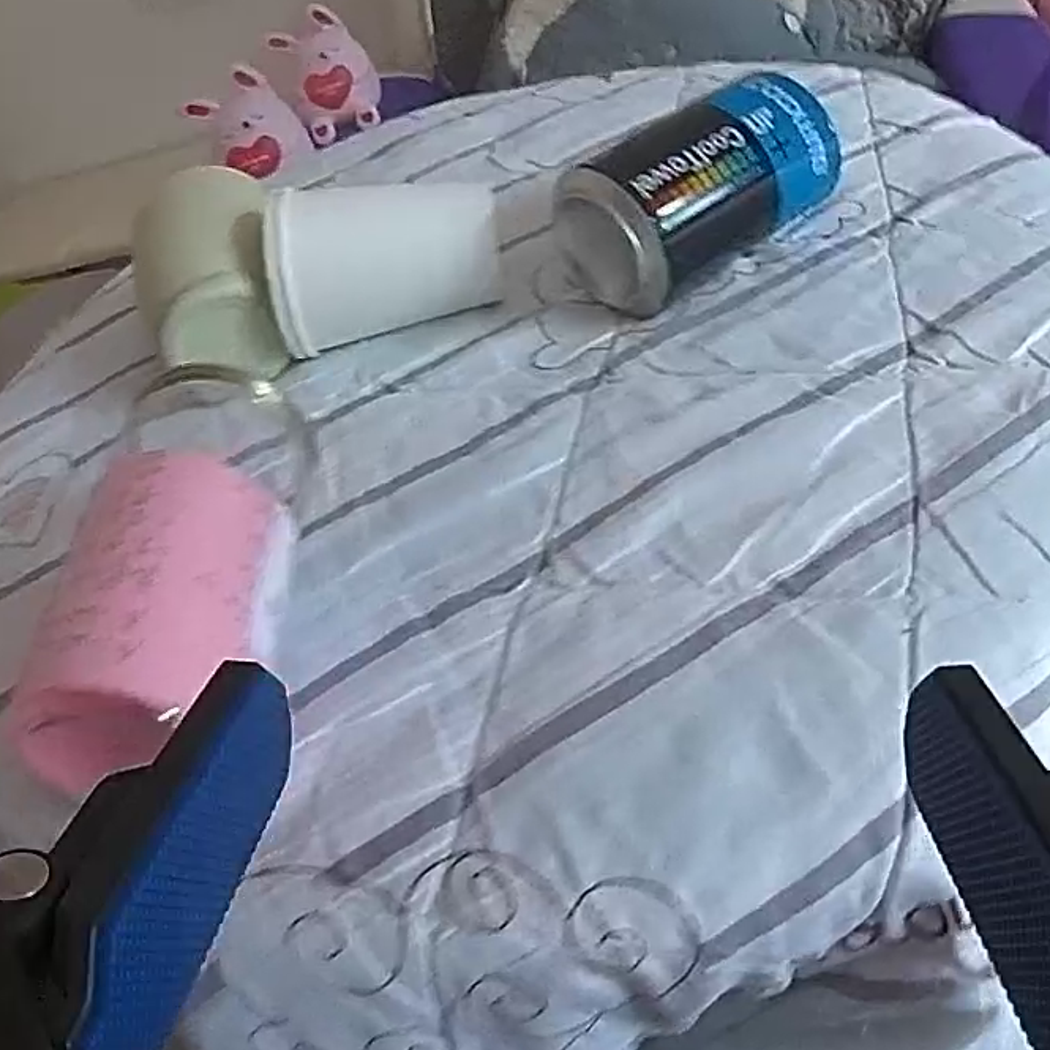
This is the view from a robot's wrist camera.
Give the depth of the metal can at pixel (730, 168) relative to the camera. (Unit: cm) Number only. 35.8
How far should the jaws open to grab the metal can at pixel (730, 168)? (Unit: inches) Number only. 2.3
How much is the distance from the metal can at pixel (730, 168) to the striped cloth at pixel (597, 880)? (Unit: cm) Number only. 25.8
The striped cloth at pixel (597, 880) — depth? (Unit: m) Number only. 0.204
